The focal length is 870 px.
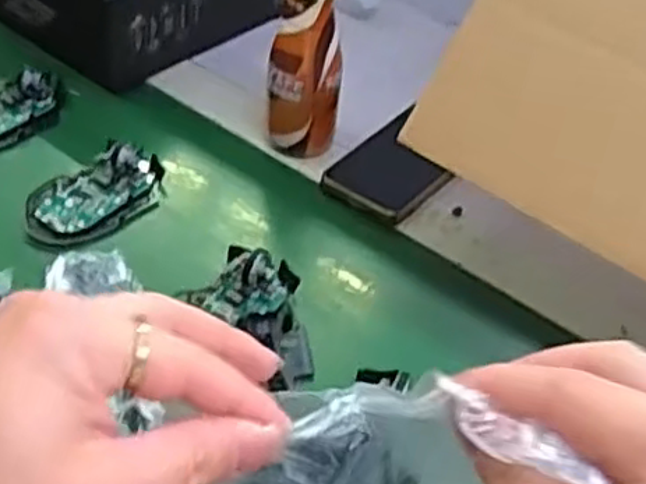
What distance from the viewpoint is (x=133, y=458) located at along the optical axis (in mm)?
244

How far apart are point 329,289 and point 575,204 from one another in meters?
0.27

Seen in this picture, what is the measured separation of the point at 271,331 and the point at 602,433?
347 mm

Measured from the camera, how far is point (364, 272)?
2.300 feet

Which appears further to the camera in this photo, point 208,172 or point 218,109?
point 218,109

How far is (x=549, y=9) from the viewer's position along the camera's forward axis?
472 mm

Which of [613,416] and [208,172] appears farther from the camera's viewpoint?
[208,172]

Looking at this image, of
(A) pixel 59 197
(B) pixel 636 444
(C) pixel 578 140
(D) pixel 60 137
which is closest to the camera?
(B) pixel 636 444

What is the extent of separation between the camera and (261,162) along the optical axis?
73.7 centimetres

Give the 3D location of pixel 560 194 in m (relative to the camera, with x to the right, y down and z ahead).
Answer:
(0.123, -0.024, 0.471)

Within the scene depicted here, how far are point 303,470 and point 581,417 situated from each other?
98mm

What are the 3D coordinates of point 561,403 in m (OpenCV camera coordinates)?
(0.067, 0.046, 0.249)

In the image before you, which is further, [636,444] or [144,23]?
[144,23]

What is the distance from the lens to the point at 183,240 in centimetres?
65.7

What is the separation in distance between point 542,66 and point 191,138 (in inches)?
13.96

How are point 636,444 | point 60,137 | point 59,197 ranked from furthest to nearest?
point 60,137 > point 59,197 > point 636,444

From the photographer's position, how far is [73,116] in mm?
736

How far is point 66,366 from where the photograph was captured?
0.24 meters

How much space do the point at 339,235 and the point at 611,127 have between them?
28.0cm

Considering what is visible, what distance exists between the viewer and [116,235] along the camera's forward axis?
637 millimetres

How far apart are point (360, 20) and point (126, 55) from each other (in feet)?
0.87

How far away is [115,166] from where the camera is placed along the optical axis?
66.6cm

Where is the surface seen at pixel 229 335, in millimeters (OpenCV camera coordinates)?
(-33, 33, 306)
